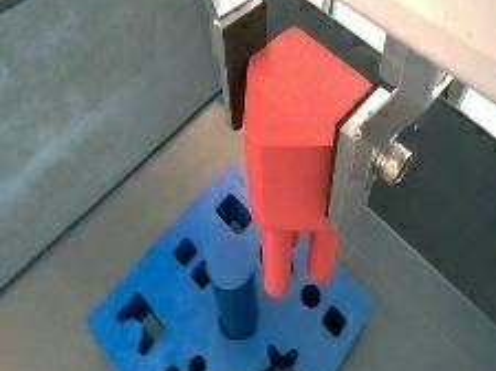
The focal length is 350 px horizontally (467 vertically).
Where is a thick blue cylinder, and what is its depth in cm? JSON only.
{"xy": [230, 263], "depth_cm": 29.2}
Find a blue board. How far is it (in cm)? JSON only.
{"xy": [186, 363], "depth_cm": 35.8}
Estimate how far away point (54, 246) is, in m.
0.465
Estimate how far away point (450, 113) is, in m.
0.371
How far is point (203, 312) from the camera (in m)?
0.380
